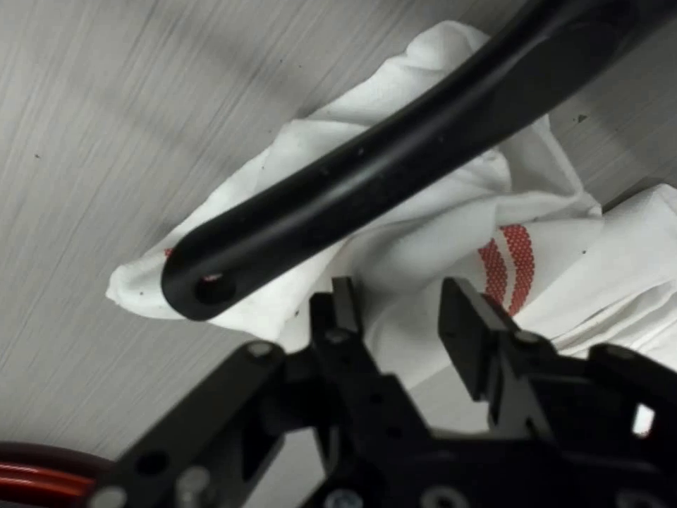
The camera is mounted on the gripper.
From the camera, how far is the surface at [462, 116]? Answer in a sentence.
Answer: The surface at [462, 116] is at a depth of 15.1 centimetres.
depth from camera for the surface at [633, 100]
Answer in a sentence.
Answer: Along the camera's viewing axis, the surface at [633, 100] is 22.9 centimetres out.
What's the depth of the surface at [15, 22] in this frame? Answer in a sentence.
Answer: Looking through the camera, the surface at [15, 22] is about 19.4 centimetres away.
